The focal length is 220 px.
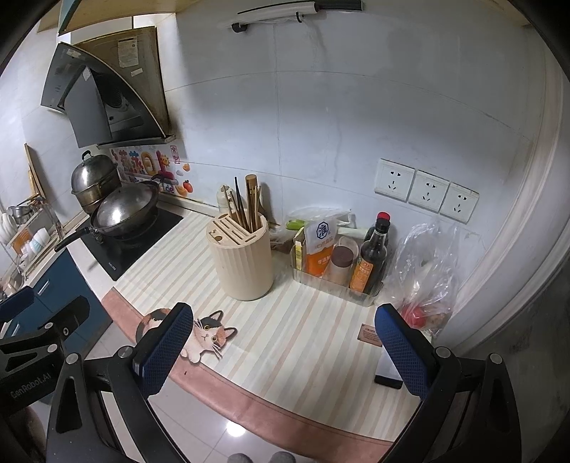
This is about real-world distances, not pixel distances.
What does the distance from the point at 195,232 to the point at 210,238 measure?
1.225ft

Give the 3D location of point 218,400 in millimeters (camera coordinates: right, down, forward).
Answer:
(-148, 355, 389)

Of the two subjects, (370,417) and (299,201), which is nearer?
(370,417)

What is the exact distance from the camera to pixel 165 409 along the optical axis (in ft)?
2.897

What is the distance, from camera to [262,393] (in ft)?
1.335

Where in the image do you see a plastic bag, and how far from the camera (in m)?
[428, 264], 0.448 m

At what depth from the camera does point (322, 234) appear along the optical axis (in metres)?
0.555

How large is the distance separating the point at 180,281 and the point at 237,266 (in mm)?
274

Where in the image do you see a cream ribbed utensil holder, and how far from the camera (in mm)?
[242, 258], 478 mm

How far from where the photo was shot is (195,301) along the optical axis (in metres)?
0.587

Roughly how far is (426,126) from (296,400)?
2.143 feet

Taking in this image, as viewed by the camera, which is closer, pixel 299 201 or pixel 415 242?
pixel 415 242

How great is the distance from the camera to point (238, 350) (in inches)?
19.09

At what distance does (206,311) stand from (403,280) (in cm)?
50.4

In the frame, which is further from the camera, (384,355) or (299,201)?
(299,201)

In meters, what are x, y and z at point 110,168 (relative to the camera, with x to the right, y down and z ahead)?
(-0.896, -0.384, 0.832)

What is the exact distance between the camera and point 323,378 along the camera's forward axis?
0.429 metres

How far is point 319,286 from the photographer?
605 mm

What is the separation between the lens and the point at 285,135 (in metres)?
0.525
